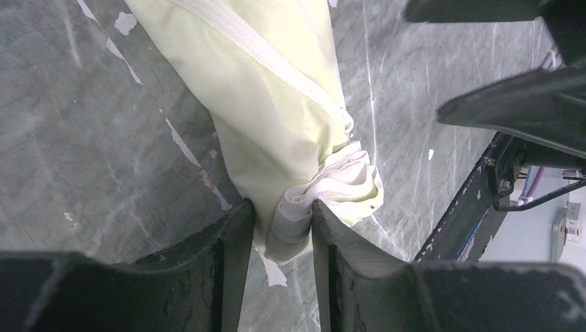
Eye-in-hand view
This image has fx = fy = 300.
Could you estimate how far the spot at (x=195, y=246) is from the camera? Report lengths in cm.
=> 8.5 centimeters, roughly.
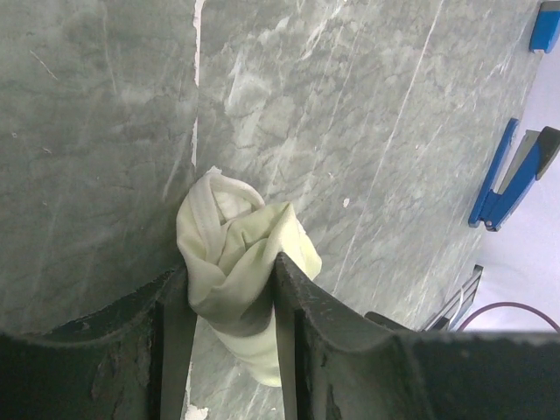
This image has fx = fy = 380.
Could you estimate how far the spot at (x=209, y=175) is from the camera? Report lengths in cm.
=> 14.2 centimeters, roughly.
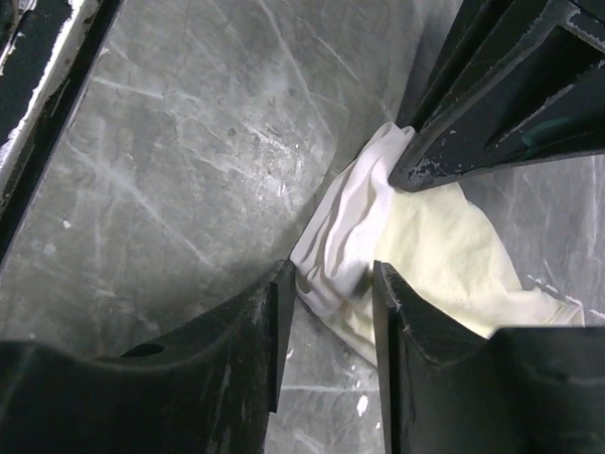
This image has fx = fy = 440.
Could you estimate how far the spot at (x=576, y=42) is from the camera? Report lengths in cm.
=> 11.6 centimeters, roughly.
